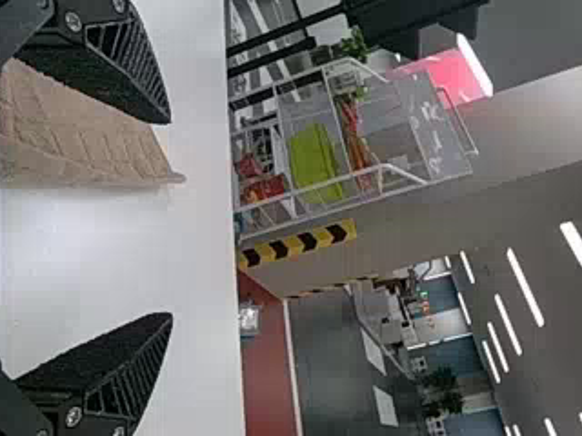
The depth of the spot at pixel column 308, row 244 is 2.452 metres.
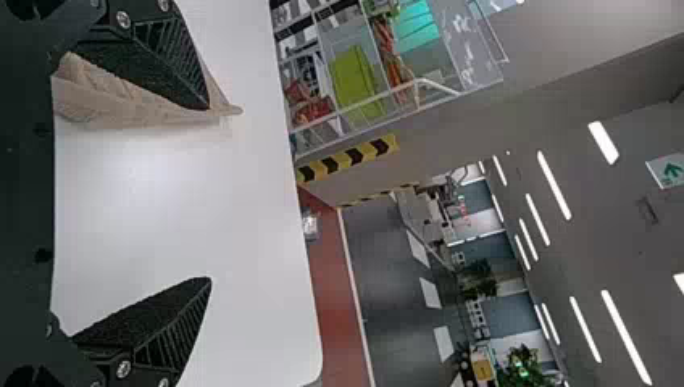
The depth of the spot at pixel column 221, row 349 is 0.316 metres.
